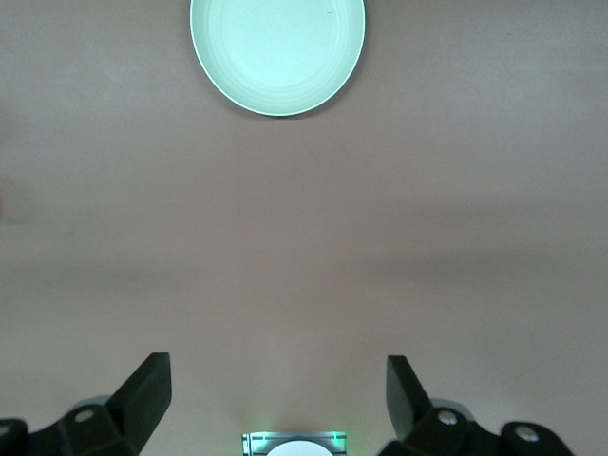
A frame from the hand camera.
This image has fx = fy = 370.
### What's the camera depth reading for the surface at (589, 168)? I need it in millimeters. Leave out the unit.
544

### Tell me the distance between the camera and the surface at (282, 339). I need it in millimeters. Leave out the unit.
622

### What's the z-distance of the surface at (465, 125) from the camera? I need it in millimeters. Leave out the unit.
528

